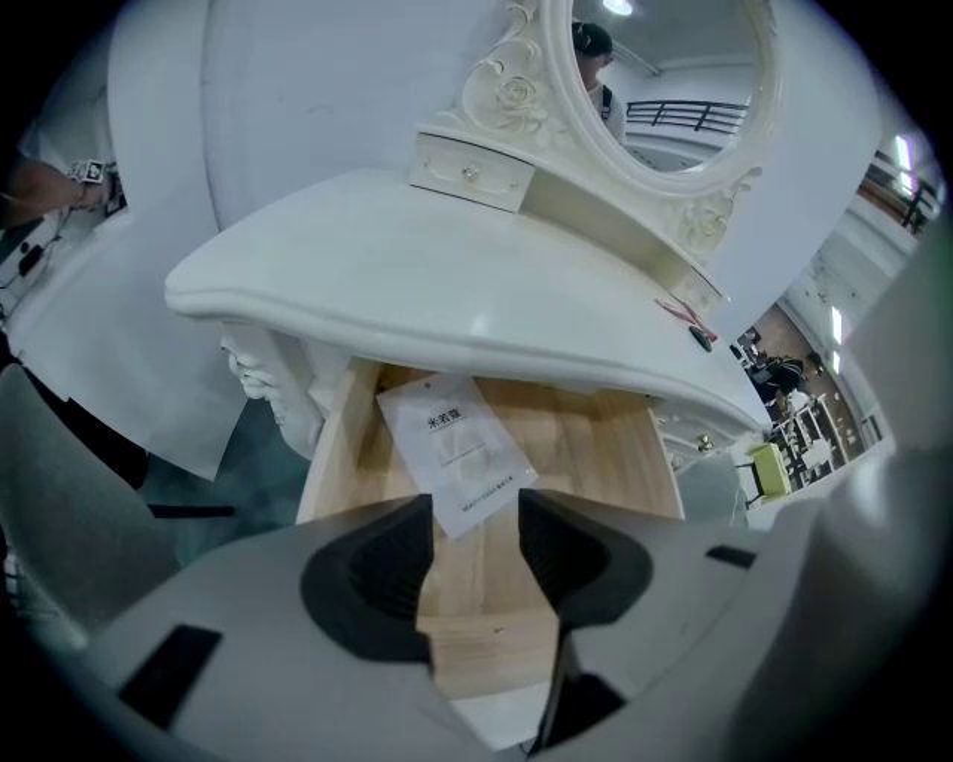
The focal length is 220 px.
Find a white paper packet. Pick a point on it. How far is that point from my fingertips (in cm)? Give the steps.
Where the fingertips would meet: at (488, 486), depth ≈ 11.0 cm
White paper packet: at (454, 447), depth ≈ 21.7 cm
Ahead = object depth − fingertip depth = 21.7 − 11.0 = 10.7 cm
Right of the fingertips ≈ -2.6 cm
Down from the fingertips ≈ 1.0 cm
Total distance = √(ahead² + right² + down²) = √(10.7² + (-2.6)² + 1.0²) = 11.1 cm
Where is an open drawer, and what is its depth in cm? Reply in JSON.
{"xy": [596, 435], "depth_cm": 27.7}
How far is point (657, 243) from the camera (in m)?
0.344
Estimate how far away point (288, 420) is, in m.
0.255
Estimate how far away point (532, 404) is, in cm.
27.7
